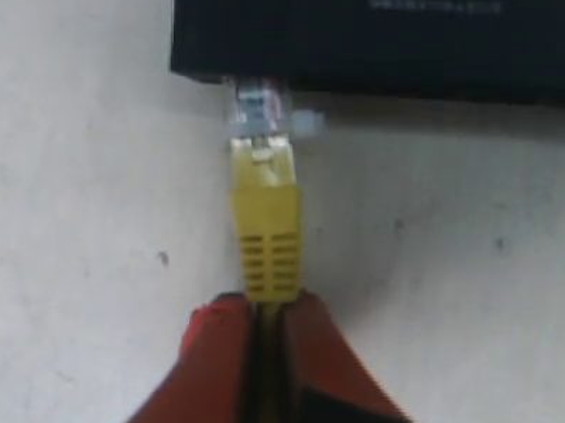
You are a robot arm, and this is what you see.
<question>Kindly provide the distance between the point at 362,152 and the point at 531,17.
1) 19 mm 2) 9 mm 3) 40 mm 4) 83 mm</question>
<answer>3)</answer>
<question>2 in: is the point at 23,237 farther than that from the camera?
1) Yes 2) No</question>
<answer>1)</answer>
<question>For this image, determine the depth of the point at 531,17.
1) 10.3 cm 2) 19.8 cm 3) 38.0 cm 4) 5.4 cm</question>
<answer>1)</answer>
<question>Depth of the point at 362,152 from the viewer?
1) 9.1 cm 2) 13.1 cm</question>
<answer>2)</answer>
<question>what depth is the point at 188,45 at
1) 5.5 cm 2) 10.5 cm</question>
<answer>2)</answer>
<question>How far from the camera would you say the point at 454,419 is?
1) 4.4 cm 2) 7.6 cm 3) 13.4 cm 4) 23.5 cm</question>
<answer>3)</answer>
